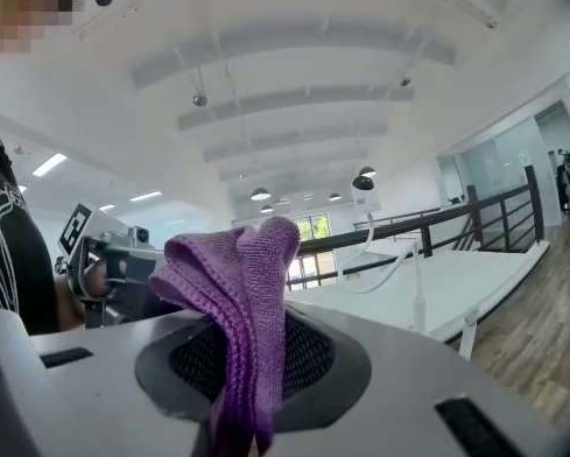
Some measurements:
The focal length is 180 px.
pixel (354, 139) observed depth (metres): 5.4
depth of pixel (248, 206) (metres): 8.3
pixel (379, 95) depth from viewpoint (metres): 3.5
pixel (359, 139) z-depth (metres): 5.4
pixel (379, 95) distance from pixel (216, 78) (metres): 3.9
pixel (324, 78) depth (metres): 3.0
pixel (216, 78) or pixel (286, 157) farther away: pixel (286, 157)
